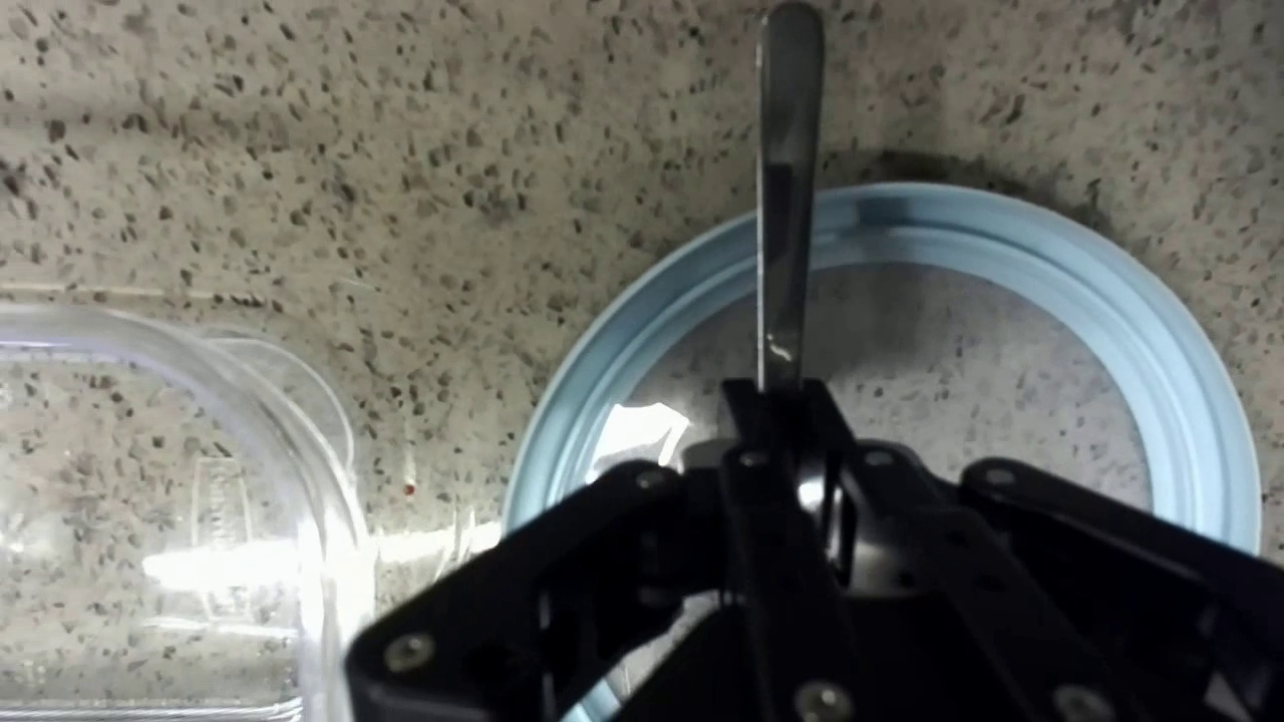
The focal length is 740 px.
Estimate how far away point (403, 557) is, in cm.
18.9
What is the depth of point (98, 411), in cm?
17.6
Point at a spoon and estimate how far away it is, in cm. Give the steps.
Position in the image: (789, 182)
Endpoints: (758, 195), (813, 195)
Apparent size = 813 - 758 = 55 px
True size ≈ 1.1 cm
Depth = focal length × true size / apparent size = 740 × 1.1 / 55 = 14.8 cm
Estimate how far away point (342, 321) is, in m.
0.176
